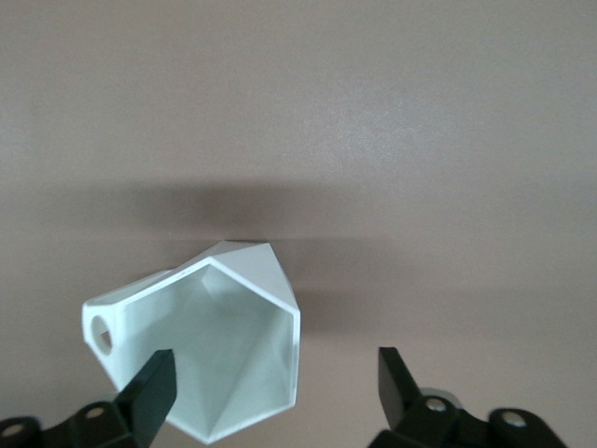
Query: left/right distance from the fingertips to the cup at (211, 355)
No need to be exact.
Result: left by 4 cm
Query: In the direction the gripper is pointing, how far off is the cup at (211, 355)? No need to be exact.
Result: roughly 4 cm
